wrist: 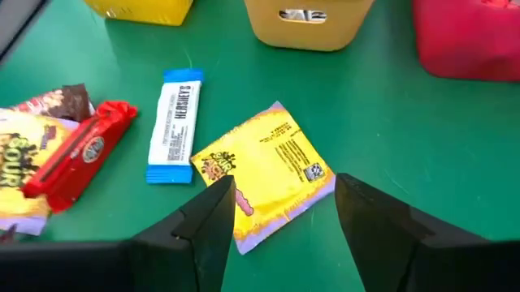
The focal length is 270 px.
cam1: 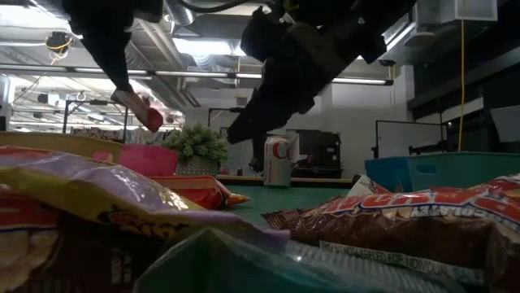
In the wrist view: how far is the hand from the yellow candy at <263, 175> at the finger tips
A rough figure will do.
64 millimeters

